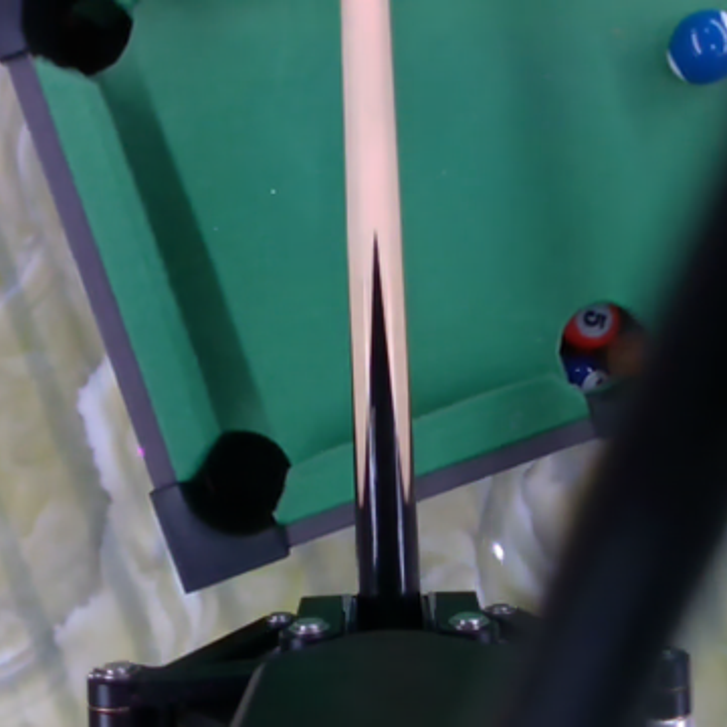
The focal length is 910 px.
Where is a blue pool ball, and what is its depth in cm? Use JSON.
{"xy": [707, 43], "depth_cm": 32.0}
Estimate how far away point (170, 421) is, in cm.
32.2
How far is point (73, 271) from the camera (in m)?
0.393
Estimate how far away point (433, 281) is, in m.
0.344
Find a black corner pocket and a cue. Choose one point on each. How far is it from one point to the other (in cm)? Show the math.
Black corner pocket: pixel (233, 491), depth ≈ 33.4 cm
Cue: pixel (390, 606), depth ≈ 16.3 cm
Difference in the image plane ≈ 5.9 cm
Depth difference = 33.4 - 16.3 = 17.1 cm
Straight-line distance = sqrt(difference in the image plane^2 + depth difference^2) = sqrt(5.9^2 + 17.1^2) = 18.1 cm
